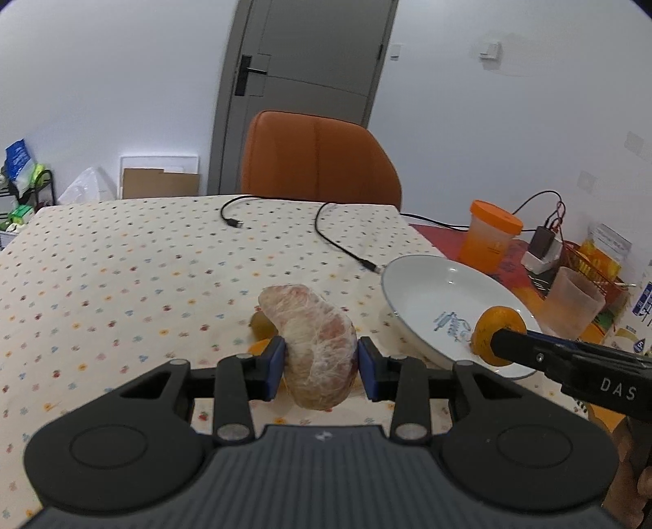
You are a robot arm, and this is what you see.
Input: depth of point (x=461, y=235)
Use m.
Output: ~0.603 m
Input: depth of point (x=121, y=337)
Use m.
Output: ~0.206 m
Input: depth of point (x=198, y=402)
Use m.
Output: ~0.182 m
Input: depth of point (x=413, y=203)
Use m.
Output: ~1.320 m
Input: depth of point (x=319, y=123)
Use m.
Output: ~0.690 m
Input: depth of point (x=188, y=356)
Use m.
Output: ~0.213 m
